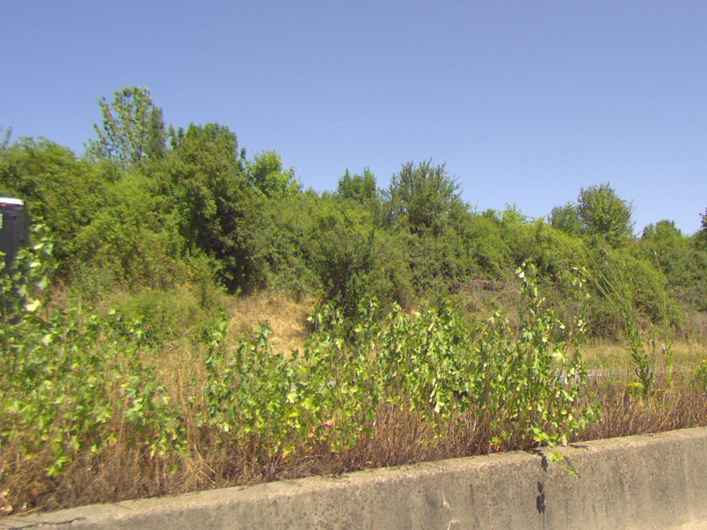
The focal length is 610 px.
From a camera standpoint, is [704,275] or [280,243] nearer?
[280,243]

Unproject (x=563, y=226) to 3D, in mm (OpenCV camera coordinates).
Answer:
(14653, -2655, 41489)

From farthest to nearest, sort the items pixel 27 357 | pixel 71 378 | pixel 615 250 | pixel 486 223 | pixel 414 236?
pixel 615 250
pixel 486 223
pixel 414 236
pixel 71 378
pixel 27 357

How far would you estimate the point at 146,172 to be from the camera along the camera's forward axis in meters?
29.2

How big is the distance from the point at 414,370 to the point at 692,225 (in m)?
49.9

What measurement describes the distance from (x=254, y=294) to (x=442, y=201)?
12.5m

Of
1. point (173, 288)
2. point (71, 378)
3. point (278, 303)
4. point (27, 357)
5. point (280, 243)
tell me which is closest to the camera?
point (27, 357)

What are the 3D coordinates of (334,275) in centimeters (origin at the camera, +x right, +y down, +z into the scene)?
(-77, 46, 2719)

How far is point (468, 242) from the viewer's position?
34083mm

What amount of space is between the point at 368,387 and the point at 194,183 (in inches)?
978

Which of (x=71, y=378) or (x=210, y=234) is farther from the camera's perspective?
(x=210, y=234)

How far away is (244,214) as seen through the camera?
28.1 metres

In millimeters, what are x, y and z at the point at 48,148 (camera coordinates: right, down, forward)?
(-11918, -4366, 26159)

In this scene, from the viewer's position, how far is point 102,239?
43.0 ft

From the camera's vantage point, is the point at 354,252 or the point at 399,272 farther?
the point at 399,272

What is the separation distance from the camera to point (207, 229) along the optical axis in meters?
27.4

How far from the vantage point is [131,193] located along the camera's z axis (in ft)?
86.3

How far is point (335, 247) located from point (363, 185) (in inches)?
588

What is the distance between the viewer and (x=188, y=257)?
1044 inches

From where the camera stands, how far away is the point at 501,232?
120ft

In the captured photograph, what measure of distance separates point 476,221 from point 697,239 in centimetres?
2106

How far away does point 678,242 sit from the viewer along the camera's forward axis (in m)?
43.3

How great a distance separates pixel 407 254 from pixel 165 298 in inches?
514
